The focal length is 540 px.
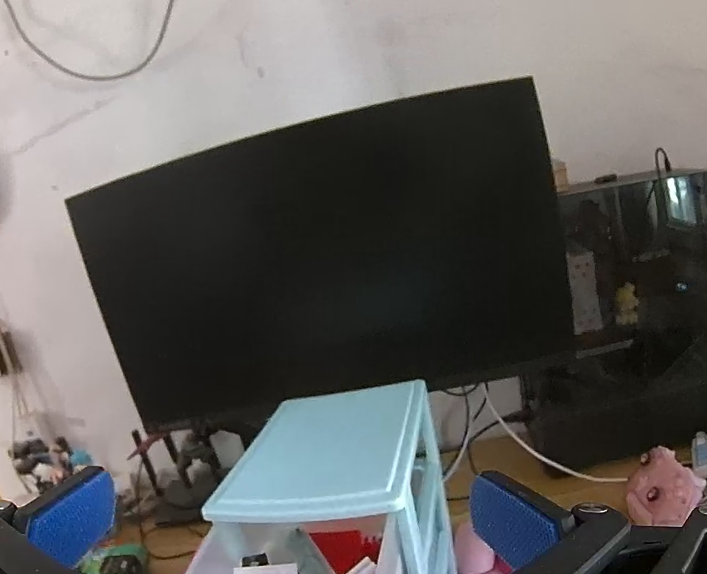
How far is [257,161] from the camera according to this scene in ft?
2.01

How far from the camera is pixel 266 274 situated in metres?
0.65

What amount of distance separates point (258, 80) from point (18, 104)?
51.0 cm

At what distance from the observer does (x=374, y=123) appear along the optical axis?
59.5 centimetres

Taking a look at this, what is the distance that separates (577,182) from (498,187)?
37.2cm

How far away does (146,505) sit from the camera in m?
0.97

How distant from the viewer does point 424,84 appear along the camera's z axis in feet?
2.90

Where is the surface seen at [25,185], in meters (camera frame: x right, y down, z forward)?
(-0.656, -0.222, 0.967)

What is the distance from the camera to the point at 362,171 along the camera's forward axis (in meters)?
0.61

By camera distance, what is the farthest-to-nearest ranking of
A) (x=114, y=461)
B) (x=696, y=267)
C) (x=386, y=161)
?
(x=114, y=461) > (x=696, y=267) > (x=386, y=161)

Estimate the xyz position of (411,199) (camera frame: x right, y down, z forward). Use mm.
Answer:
(65, -98, 614)

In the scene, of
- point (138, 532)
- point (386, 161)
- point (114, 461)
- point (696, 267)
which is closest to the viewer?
point (386, 161)

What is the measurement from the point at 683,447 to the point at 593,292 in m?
0.31

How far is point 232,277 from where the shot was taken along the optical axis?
64.9 centimetres

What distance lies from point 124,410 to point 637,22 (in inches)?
49.44

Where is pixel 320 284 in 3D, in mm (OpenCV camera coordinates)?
(-38, -3, 645)

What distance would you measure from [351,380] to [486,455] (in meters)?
0.36

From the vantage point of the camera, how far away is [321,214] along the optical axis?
62.4 centimetres

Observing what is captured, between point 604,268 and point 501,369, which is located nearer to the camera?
point 501,369

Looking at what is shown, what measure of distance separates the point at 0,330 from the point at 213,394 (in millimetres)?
691

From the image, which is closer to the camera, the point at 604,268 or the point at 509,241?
the point at 509,241

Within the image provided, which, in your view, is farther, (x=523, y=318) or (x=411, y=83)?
(x=411, y=83)

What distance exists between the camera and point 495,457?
2.898 ft
